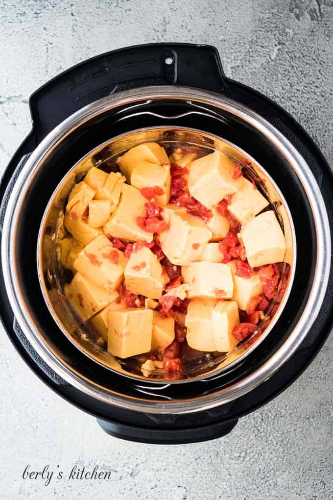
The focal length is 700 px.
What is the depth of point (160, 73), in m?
0.589
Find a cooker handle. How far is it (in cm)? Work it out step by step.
Position in the image: (125, 79)
Opposite edges: (29, 103), (218, 55)
Size in pixels = sqrt((218 - 29)^2 + (103 - 55)^2) = 195 px
Actual size ≈ 16.4 cm
Distance = focal length * actual size / size in pixels = 700 * 16.4 / 195 = 58.9 cm
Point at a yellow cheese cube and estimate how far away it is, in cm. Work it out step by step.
Position in the image: (212, 178)
Opposite edges: (199, 200), (226, 156)
Size in pixels = sqrt((226 - 199)^2 + (200 - 156)^2) = 52 px
Actual size ≈ 4.6 cm
Distance = focal length * actual size / size in pixels = 700 * 4.6 / 52 = 61.9 cm
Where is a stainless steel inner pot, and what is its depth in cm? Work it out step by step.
Position in the image: (59, 231)
Opposite edges: (60, 329), (252, 159)
Size in pixels = sqrt((252 - 60)^2 + (329 - 159)^2) = 256 px
Actual size ≈ 22.6 cm
Distance = focal length * actual size / size in pixels = 700 * 22.6 / 256 = 61.8 cm
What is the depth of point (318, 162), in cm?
60.0
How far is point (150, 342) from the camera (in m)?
0.621
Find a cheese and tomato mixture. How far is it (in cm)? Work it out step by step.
Position in the image: (172, 254)
Opposite edges: (68, 198), (266, 308)
Size in pixels = sqrt((266 - 68)^2 + (308 - 198)^2) = 227 px
Actual size ≈ 20.1 cm
Distance = focal length * actual size / size in pixels = 700 * 20.1 / 227 = 62.0 cm
